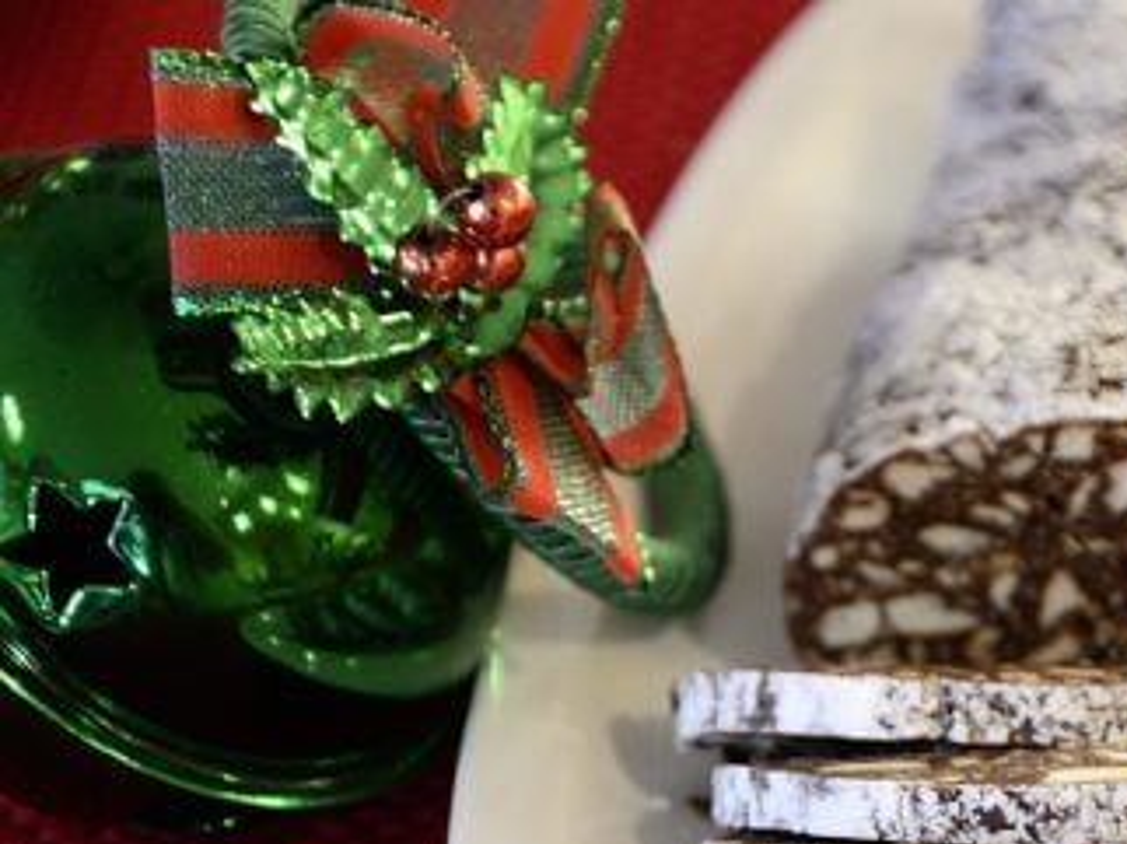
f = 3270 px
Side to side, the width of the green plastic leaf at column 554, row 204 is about 1.3 cm.
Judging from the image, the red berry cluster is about 1.8 cm long.
